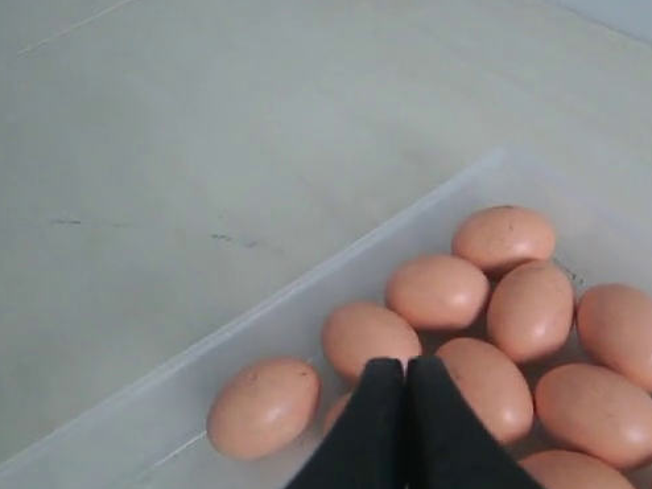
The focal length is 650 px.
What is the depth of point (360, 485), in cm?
7.6
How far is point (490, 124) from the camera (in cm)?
49.7
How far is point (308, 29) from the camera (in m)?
0.614
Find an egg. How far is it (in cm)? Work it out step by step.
Location: (602, 410)
Edges: (585, 452), (618, 374)
Span in the image = sqrt((618 - 585)^2 + (452 - 374)^2) = 85 px
Real span ≈ 3.8 cm
Depth = focal length * real span / span in the image = 650 * 3.8 / 85 = 29.1 cm
